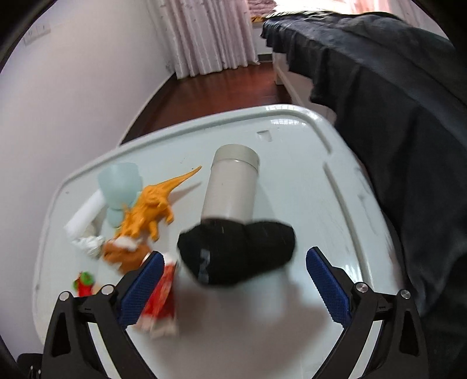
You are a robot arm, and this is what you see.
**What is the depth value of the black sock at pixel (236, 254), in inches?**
4.8

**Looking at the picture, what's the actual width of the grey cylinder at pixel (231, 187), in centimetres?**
4.5

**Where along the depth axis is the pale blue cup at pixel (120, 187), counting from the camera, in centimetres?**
19.3

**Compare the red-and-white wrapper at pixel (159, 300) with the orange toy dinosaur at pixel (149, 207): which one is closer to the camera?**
red-and-white wrapper

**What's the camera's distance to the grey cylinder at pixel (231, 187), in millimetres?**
154

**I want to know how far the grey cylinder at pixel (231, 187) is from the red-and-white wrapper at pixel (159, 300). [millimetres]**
115

